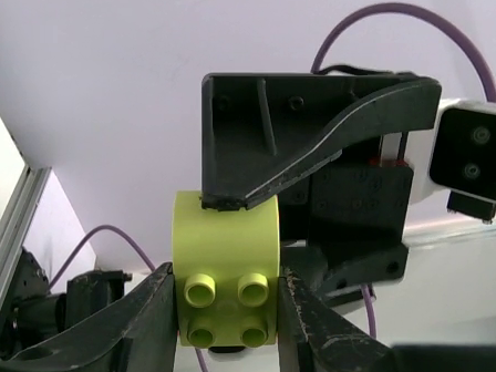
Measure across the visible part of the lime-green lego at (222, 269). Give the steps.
Real span ≈ 3.2 cm
Opposite edges: (173, 269), (278, 269)
Span in the image = 278 - 173 = 105 px
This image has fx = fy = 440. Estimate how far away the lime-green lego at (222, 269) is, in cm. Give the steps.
Depth = focal length * real span / span in the image = 440 * 3.2 / 105 = 13.4 cm
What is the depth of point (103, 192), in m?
0.789
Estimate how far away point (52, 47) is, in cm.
60.2
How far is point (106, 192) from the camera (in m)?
0.789
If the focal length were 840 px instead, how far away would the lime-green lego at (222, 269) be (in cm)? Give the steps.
Depth = focal length * real span / span in the image = 840 * 3.2 / 105 = 25.6 cm
